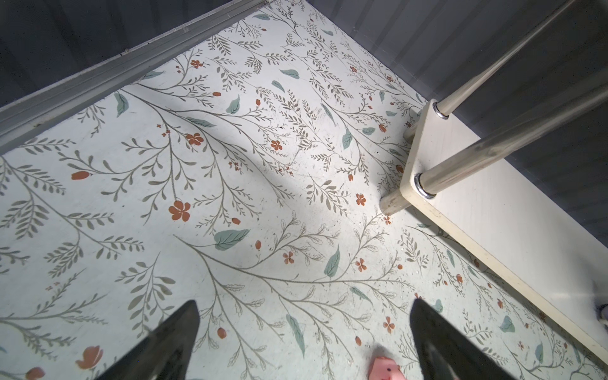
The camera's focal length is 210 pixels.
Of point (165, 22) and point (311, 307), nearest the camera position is point (311, 307).
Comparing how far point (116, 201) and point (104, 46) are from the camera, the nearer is point (116, 201).
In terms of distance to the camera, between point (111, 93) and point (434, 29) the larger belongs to point (434, 29).
